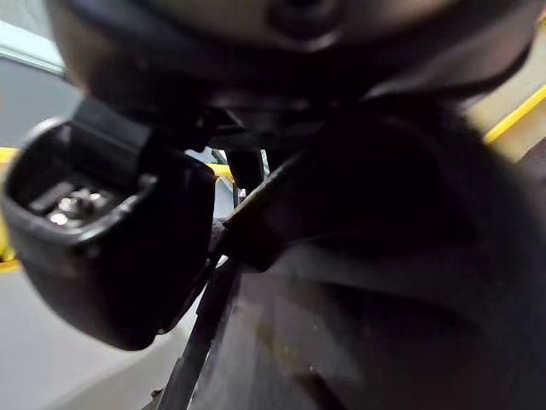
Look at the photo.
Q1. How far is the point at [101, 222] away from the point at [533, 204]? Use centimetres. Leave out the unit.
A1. 7.6

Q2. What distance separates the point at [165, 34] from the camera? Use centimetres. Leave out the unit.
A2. 4.3

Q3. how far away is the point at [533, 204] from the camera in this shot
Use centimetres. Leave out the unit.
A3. 4.0

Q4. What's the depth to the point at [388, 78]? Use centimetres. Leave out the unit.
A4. 4.9

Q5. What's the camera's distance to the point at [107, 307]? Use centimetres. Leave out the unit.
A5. 6.1

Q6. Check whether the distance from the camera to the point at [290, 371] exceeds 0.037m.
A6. yes

